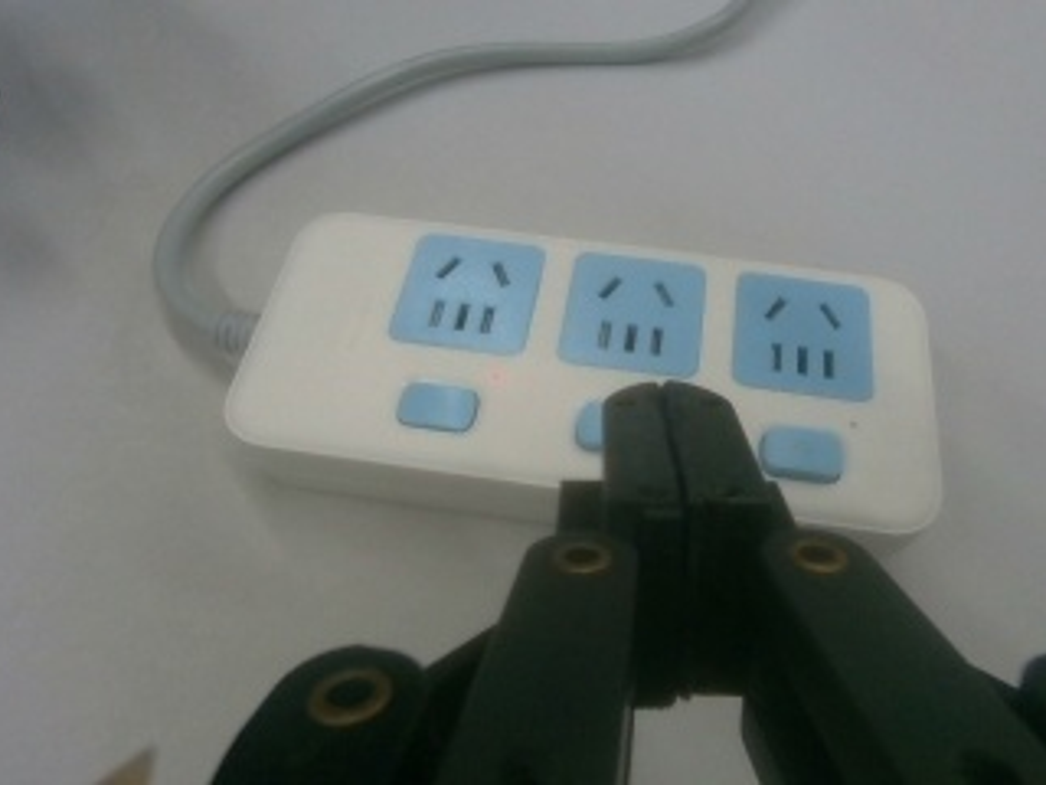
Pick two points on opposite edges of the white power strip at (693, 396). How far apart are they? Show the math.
True size ≈ 16.2 cm
Endpoints: (253, 346), (932, 423)
Size in the image = √((932 − 253)² + (423 − 346)²) = 683 px
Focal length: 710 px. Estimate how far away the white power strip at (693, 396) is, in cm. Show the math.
Depth = focal length × true size ÷ size in the image = 710 × 16.2 ÷ 683 = 16.8 cm
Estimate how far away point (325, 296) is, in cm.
17.7
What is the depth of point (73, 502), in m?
0.181
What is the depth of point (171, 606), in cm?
16.9
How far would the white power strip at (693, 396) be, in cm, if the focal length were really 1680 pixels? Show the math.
Depth = focal length × true size ÷ size in the image = 1680 × 16.2 ÷ 683 = 39.8 cm
